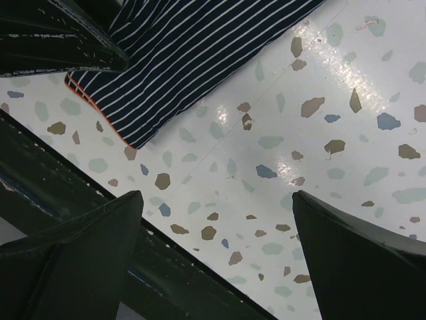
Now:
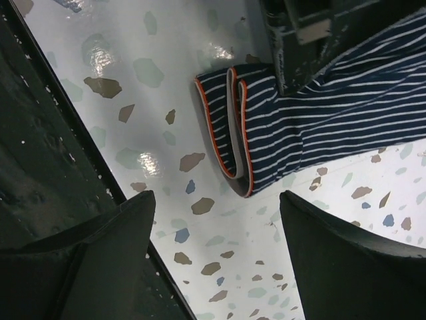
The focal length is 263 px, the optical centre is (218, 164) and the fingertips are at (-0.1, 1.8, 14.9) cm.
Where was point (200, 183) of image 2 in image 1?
[148, 164]
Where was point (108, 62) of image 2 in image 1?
[50, 113]
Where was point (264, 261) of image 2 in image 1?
[254, 215]
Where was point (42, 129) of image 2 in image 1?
[46, 167]
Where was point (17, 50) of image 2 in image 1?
[14, 131]
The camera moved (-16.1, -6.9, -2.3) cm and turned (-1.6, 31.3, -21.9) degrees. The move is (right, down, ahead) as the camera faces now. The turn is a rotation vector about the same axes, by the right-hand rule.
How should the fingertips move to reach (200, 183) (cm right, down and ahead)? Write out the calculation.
Same point in image 1: (148, 164)
Lens distortion: small
Without the rotation = (148, 164) rotated by (1.6, -31.3, 21.9) degrees = (-42, 84)
Disparity in x = -42 - 200 = -242 px
Pixels from centre = -42 - 218 = -260 px
Depth = (focal length * move right - pixels from centre * move ahead) / disparity = (263 * (-16.1) - (-260) * (-2.3)) / (-242) = (-4234.3 - 598) / (-242) = -4832.3 / (-242) = 20.0 cm
Right of the camera = (x - centre x) * depth / focal length = (200 - 218) * 20.0 / 263 = -1.4 cm
Down from the camera = (y - centre y) * depth / focal length = (183 - 164) * 20.0 / 263 = 1.4 cm
Offset = (right, down, depth) - fingertips = (-1.4, 1.4, 20.0) - (-0.1, 1.8, 14.9) = (-1.3, -0.4, 5.1) cm
If I closed now, would that point be between the fingertips? no
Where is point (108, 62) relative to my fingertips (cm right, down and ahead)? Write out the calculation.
Same point in image 1: (50, 113)
Lens distortion: small
Without the rotation = (50, 113) rotated by (1.6, -31.3, 21.9) degrees = (-234, -92)
Disparity in x = -234 - 108 = -342 px
Pixels from centre = -234 - 218 = -452 px
Depth = (focal length * move right - pixels from centre * move ahead) / disparity = (263 * (-16.1) - (-452) * (-2.3)) / (-342) = (-4234.3 - 1039.6) / (-342) = -5273.9 / (-342) = 15.4 cm
Right of the camera = (x - centre x) * depth / focal length = (108 - 218) * 15.4 / 263 = -6.4 cm
Down from the camera = (y - centre y) * depth / focal length = (62 - 164) * 15.4 / 263 = -6.0 cm
Offset = (right, down, depth) - fingertips = (-6.4, -6.0, 15.4) - (-0.1, 1.8, 14.9) = (-6.3, -7.8, 0.5) cm
If I closed now, would that point be between the fingertips? no
